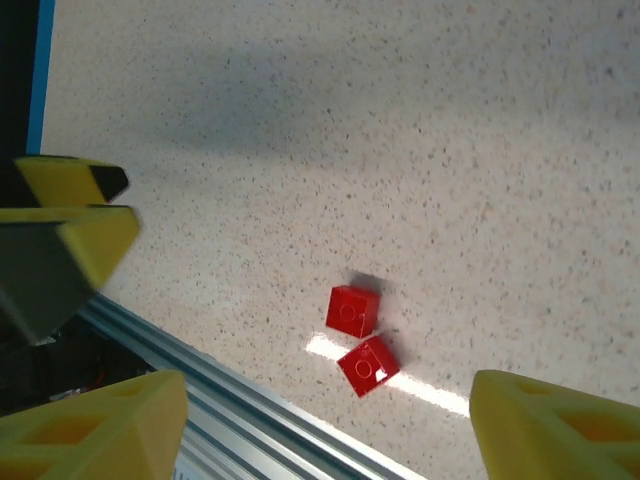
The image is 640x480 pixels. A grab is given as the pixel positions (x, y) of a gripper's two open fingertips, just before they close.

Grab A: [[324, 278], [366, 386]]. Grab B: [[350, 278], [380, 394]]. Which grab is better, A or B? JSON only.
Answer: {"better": "B", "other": "finger_hits_object"}

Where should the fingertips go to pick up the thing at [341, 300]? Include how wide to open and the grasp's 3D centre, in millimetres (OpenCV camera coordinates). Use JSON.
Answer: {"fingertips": [[337, 341], [391, 328]], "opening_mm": 49, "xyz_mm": [32, 70, 302]}

